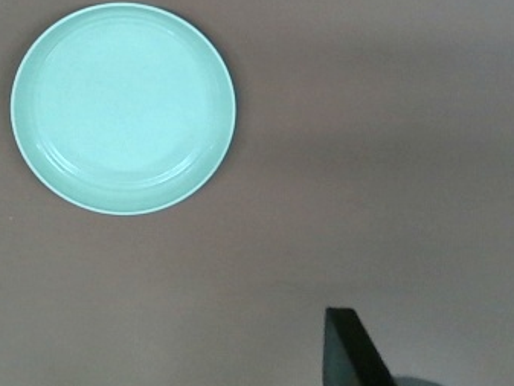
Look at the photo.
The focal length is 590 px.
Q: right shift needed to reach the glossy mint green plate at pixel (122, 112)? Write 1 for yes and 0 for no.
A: 0
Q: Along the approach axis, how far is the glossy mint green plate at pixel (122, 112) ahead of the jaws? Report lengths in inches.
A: Roughly 15.2 in.
